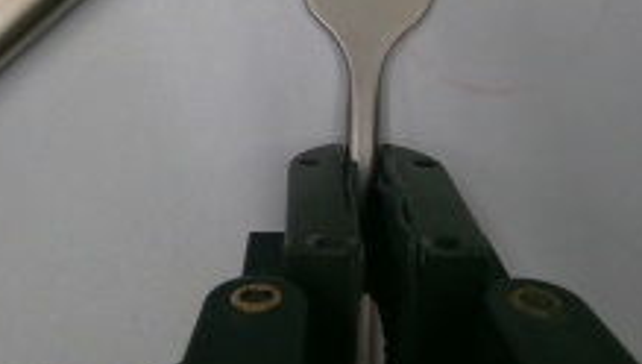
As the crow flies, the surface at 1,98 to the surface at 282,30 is 4.8cm.
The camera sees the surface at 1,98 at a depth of 10.2cm.
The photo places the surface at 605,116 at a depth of 11.0cm.
